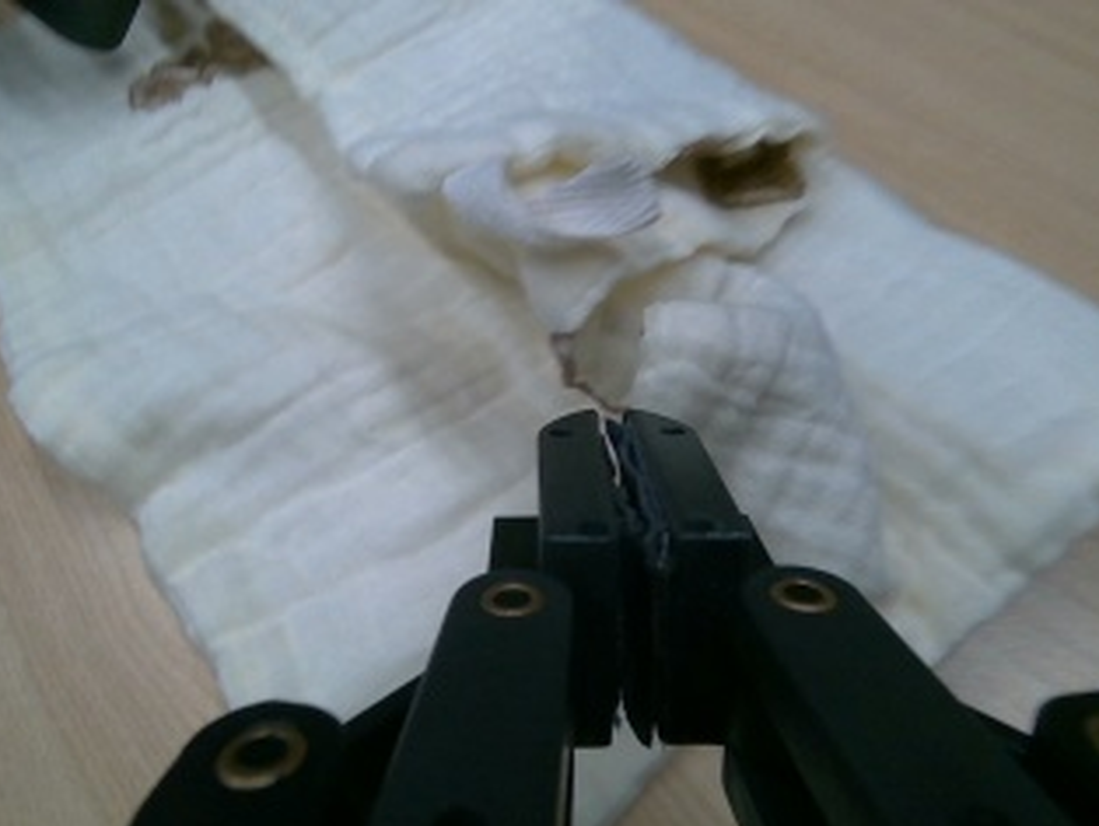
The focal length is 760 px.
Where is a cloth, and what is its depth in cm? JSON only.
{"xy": [313, 264], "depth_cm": 17.2}
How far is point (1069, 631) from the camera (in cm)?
12.0
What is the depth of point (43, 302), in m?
0.176
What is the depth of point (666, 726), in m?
0.074
